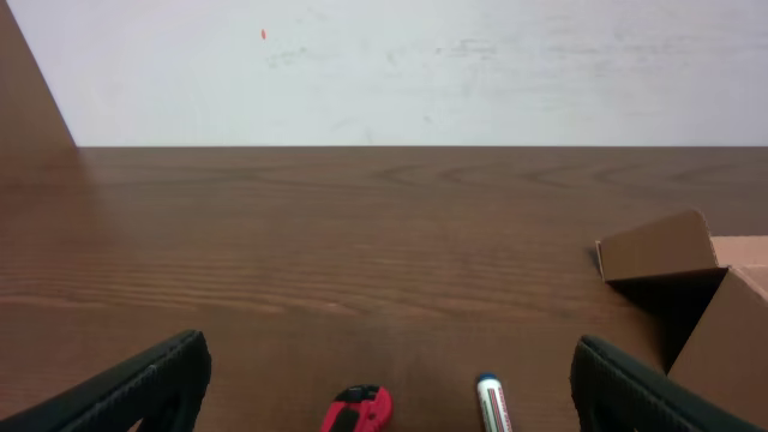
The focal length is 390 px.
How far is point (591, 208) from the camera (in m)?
0.452
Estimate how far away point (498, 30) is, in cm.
50.2
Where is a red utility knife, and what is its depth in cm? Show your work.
Pixel: (358, 413)
Endpoints: (329, 408), (393, 408)
Apparent size = 393 − 329 = 64 px
Actual size ≈ 4.0 cm
Distance from the camera = focal length × actual size ÷ apparent size = 390 × 4.0 ÷ 64 = 24.4 cm
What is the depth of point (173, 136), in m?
0.614
